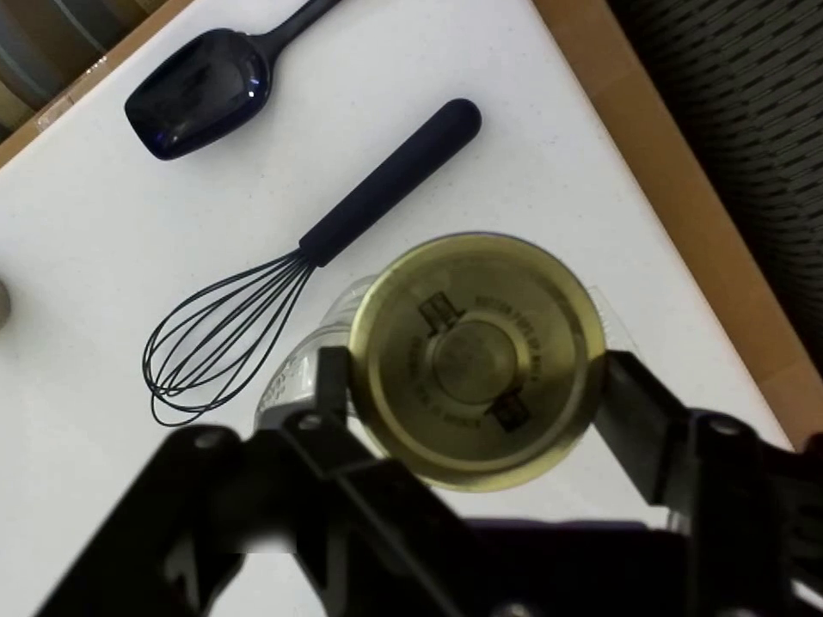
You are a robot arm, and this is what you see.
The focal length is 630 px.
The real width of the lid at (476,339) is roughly 0.06 m.
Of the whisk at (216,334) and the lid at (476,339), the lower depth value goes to the lid.
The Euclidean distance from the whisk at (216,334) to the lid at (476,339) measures 0.29 m.
